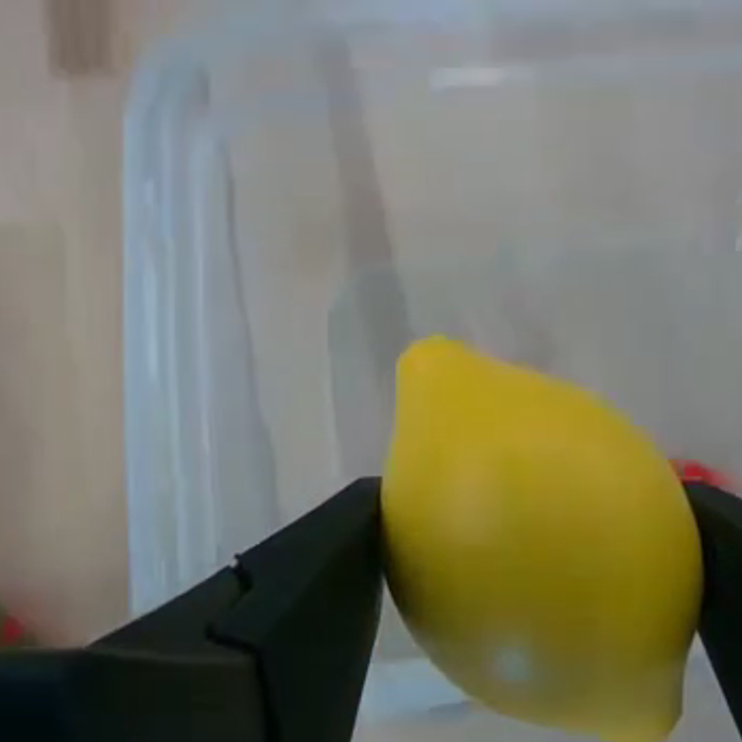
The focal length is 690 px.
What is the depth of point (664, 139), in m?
0.21
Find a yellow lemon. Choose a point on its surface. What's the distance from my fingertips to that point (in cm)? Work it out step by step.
Where the fingertips would meet: pixel (533, 511), depth ~ 11.0 cm
Yellow lemon: pixel (545, 570), depth ~ 8.4 cm
Forward = object depth - fingertip depth = 8.4 - 11.0 = -2.6 cm
Right of the fingertips ~ -0.1 cm
Down from the fingertips ~ 0.3 cm
Straight-line distance = sqrt(forward**2 + right**2 + down**2) = sqrt((-2.6)**2 + (-0.1)**2 + 0.3**2) = 2.6 cm
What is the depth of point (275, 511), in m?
0.17
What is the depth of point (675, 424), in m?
0.19
